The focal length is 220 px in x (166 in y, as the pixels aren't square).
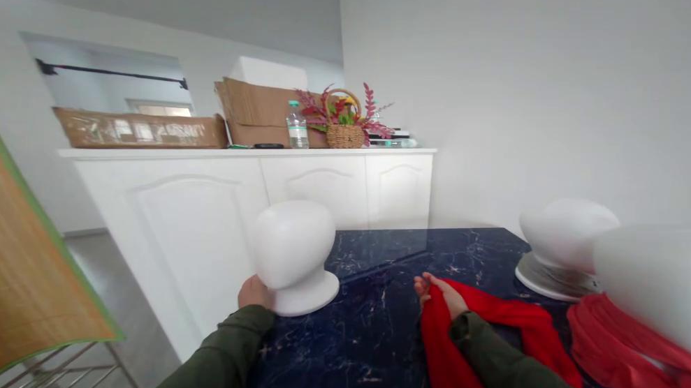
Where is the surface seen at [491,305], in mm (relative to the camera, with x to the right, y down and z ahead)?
(292, 298, 385)

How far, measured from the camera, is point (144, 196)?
0.785 metres

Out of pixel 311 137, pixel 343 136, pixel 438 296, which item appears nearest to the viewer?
pixel 438 296

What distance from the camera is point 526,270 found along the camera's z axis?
46.6 cm

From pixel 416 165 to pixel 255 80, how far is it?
2.538 ft

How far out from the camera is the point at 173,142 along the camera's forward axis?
75.9cm

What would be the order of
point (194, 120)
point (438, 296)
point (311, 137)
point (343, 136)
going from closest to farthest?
1. point (438, 296)
2. point (194, 120)
3. point (343, 136)
4. point (311, 137)

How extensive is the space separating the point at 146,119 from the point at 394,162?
2.659ft

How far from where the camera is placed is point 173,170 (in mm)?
768

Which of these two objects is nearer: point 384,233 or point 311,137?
point 384,233

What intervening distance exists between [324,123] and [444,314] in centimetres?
88.4

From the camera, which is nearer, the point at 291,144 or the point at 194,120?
the point at 194,120

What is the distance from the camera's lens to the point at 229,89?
801 millimetres

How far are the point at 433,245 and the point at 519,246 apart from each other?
1.009 feet

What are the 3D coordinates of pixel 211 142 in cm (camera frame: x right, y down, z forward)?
(-39.8, -20.7, 78.1)

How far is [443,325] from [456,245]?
1.495 ft

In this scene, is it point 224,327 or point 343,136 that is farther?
point 343,136

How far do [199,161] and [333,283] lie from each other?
628mm

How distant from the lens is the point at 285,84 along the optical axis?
88.2 cm

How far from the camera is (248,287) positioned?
0.500 metres

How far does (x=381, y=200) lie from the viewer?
1.070 m

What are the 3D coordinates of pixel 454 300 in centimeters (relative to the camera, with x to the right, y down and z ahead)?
(18.7, 24.4, 34.3)

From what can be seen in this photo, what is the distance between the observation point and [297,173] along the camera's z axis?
2.875 ft
